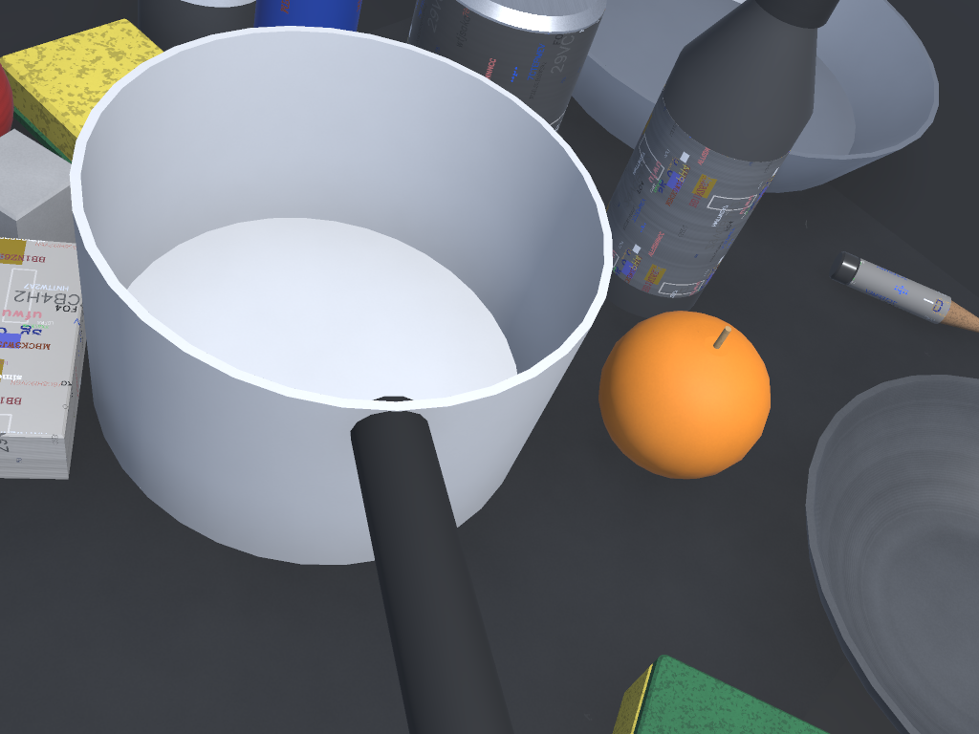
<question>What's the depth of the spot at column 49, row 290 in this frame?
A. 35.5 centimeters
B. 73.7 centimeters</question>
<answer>A. 35.5 centimeters</answer>
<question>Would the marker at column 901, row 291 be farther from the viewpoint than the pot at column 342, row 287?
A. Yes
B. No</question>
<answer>A. Yes</answer>
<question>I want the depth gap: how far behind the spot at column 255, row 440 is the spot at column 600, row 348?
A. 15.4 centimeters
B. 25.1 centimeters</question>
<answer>A. 15.4 centimeters</answer>
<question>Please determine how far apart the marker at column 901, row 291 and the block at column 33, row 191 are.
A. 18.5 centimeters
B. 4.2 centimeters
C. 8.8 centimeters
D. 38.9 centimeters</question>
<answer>D. 38.9 centimeters</answer>
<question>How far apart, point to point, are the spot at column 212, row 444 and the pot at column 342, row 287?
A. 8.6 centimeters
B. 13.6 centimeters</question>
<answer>B. 13.6 centimeters</answer>
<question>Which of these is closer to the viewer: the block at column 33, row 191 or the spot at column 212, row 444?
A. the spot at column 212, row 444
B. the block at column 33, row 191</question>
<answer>A. the spot at column 212, row 444</answer>
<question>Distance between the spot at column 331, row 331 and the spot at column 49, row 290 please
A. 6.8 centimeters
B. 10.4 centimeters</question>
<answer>B. 10.4 centimeters</answer>
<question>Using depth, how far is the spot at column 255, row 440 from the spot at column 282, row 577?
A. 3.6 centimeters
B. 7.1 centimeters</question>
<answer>B. 7.1 centimeters</answer>
